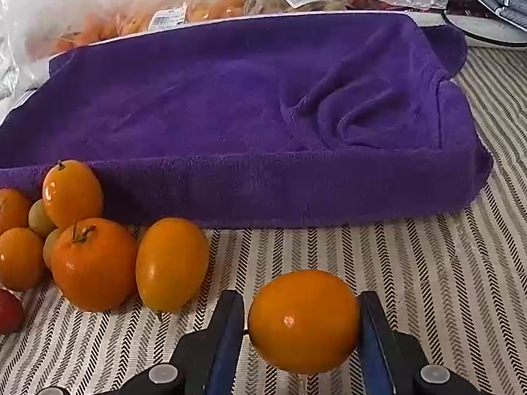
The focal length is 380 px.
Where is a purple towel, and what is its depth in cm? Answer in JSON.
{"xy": [229, 112], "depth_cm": 25.4}
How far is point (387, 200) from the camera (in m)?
0.17
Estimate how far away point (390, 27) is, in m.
0.29
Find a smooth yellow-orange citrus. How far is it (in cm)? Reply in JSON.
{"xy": [304, 321], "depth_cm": 9.7}
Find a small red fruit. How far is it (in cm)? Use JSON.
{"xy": [4, 310], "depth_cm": 14.3}
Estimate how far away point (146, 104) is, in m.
0.28
